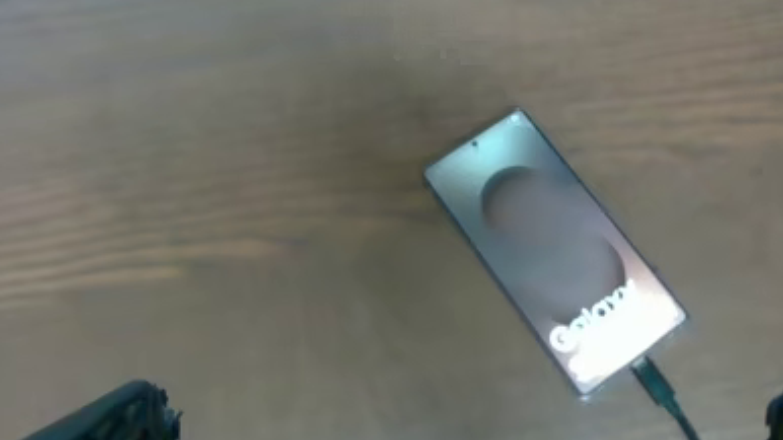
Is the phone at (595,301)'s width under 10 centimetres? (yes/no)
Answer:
Yes.
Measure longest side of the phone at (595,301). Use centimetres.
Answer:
15.9 centimetres.
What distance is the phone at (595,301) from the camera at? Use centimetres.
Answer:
36.9 centimetres.
